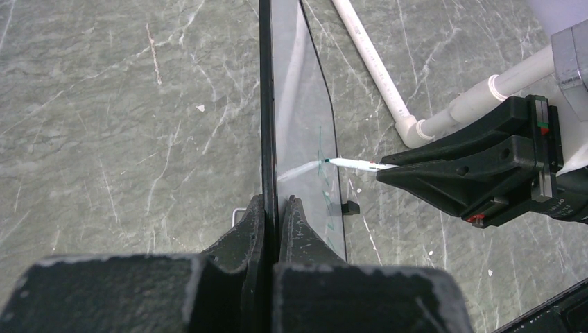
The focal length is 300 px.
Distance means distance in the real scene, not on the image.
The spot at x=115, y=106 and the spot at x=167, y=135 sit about 7.9cm from each other.
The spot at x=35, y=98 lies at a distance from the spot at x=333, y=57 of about 43.0cm.
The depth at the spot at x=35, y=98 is 37.6cm.
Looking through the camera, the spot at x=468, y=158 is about 22.3cm away.
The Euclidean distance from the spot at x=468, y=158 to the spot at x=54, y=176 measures 44.0cm.
